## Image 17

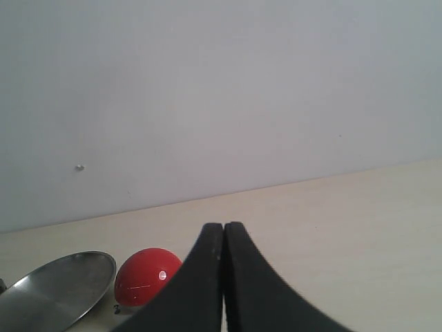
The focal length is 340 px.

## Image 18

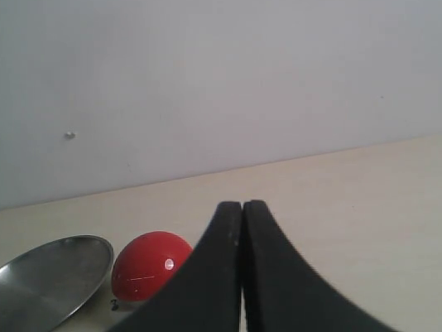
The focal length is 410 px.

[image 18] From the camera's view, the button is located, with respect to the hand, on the left.
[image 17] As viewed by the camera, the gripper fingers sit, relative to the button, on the right.
